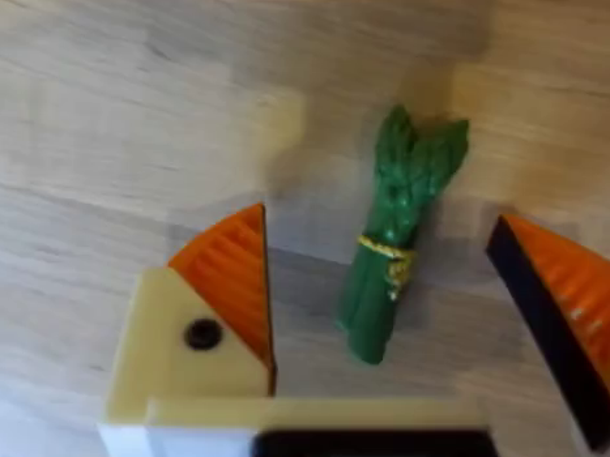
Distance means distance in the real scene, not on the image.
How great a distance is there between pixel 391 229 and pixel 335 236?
0.081ft

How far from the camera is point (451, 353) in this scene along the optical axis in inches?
8.90

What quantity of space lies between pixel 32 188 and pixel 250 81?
4.23 inches

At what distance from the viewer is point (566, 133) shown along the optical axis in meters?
0.21

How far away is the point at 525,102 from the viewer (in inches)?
8.39

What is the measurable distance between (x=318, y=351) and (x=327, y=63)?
12.8 centimetres

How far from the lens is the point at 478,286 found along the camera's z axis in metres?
0.22

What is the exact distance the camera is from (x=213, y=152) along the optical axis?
0.675 feet

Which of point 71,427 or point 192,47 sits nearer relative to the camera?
point 192,47

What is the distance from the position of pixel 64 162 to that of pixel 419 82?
6.19 inches

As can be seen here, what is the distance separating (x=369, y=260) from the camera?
0.694 ft

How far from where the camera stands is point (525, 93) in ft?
0.70

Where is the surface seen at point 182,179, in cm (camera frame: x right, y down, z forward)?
(-5.4, -2.2, 20.6)

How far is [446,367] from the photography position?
226 mm

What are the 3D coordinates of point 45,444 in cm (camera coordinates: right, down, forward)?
(-12.6, 10.5, 21.9)

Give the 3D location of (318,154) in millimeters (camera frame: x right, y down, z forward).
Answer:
(5, -32, 209)

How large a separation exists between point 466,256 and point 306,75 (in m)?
0.11

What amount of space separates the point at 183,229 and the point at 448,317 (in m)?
0.13

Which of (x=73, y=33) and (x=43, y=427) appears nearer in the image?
(x=73, y=33)

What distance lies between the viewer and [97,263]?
0.683ft
